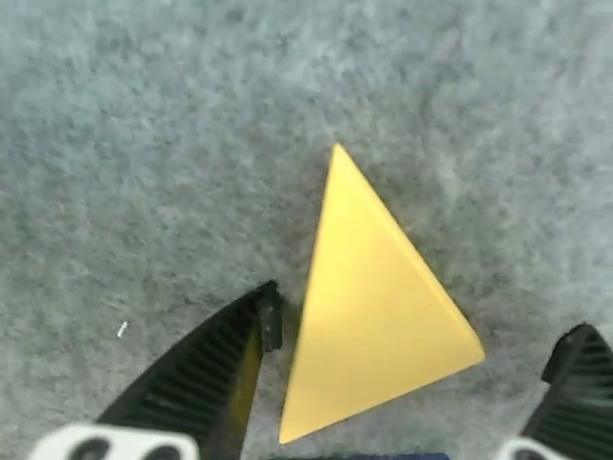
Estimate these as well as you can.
(1) The surface at x=451, y=379 is less than 300mm from camera, true?
Solution: Yes.
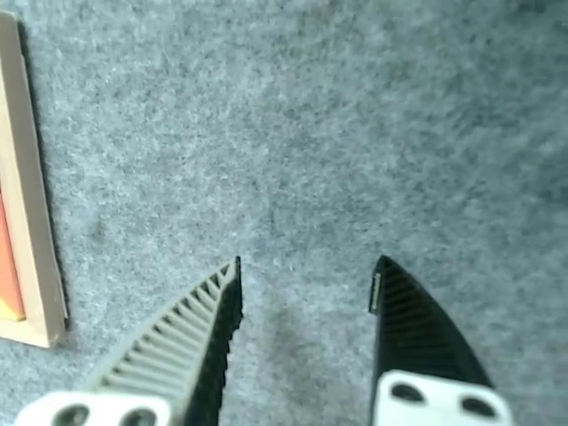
(2) The surface at x=404, y=303 is less than 54mm from camera, true?
Solution: No.
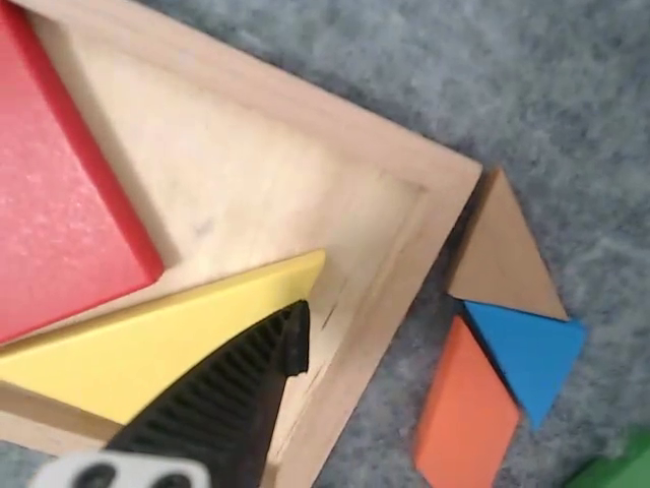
(3) The surface at x=468, y=409 is less than 70mm from camera, true?
Solution: No.
